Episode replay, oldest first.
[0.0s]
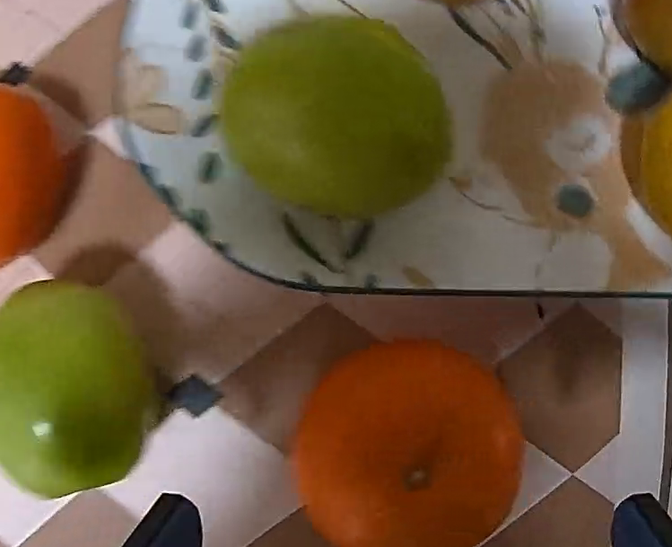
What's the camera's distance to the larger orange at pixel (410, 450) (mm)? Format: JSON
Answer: {"answer_mm": 123}
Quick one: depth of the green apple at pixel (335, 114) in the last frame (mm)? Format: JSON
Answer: {"answer_mm": 122}
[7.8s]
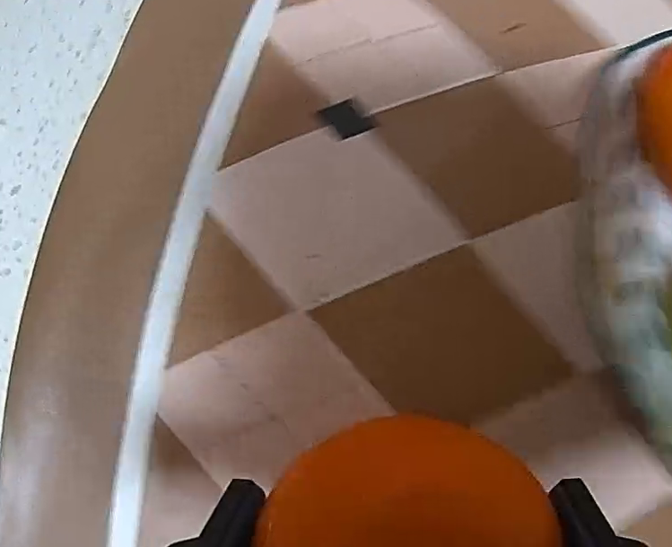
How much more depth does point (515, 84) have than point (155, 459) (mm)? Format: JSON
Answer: {"answer_mm": 24}
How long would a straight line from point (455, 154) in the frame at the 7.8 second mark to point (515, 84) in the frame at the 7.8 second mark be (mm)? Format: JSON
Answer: {"answer_mm": 35}
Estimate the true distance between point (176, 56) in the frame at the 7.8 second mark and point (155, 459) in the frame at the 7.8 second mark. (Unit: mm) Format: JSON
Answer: {"answer_mm": 125}
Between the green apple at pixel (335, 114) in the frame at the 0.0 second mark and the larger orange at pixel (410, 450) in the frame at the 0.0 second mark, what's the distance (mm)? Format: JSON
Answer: {"answer_mm": 79}
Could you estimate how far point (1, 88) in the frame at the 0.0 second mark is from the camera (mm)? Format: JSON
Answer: {"answer_mm": 148}
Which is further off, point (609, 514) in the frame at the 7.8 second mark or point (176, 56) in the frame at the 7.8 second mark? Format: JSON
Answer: {"answer": "point (176, 56) in the frame at the 7.8 second mark"}
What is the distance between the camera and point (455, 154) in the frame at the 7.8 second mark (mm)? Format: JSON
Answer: {"answer_mm": 160}
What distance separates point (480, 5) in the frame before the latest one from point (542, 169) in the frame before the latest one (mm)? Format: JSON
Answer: {"answer_mm": 64}
